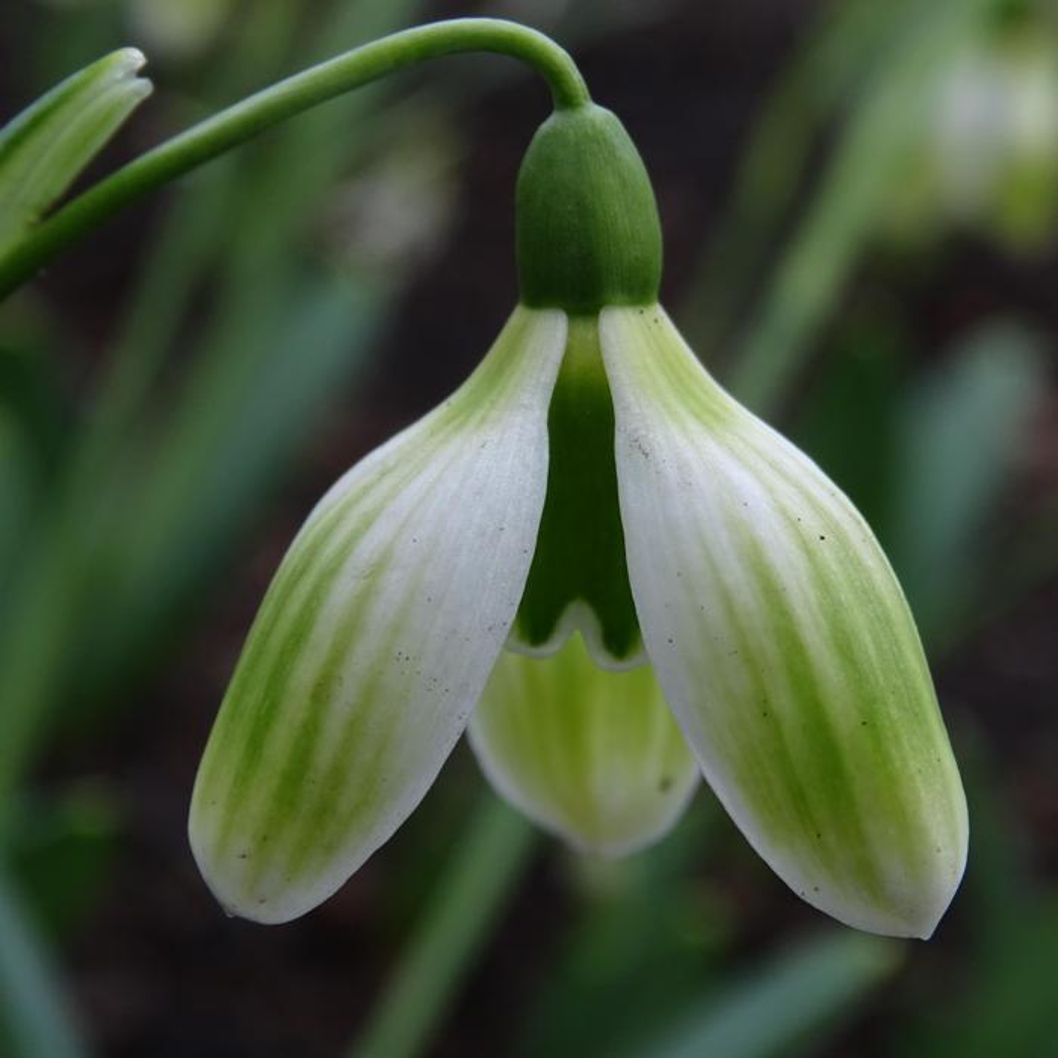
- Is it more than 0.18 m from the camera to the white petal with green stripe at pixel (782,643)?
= no
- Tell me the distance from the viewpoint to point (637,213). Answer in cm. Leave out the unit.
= 9.4
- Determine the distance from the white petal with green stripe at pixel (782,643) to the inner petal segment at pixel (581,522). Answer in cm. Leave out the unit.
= 1.2
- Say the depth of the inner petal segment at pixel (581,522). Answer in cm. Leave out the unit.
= 9.6
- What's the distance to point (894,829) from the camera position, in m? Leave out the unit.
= 0.087
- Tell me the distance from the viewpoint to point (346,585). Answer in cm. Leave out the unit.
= 8.8
